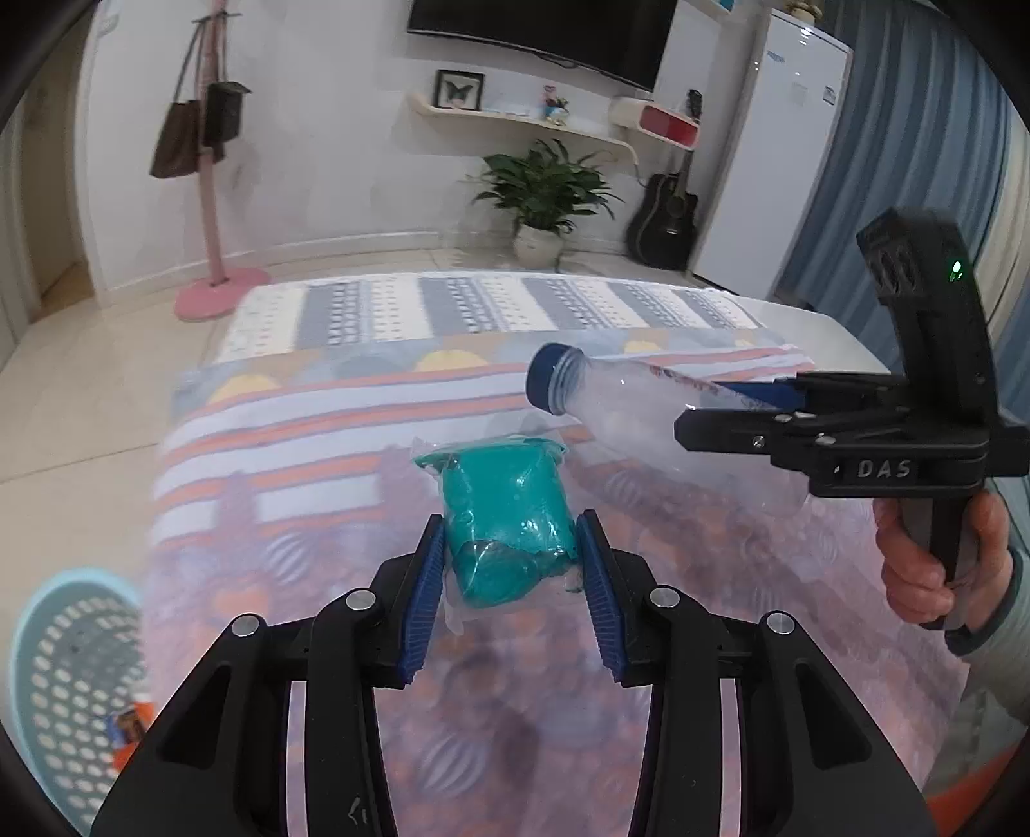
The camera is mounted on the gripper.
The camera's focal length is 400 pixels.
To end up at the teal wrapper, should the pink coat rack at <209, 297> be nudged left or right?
right
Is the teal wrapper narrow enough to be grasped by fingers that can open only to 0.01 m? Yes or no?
no
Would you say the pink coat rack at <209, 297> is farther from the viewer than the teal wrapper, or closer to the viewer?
farther
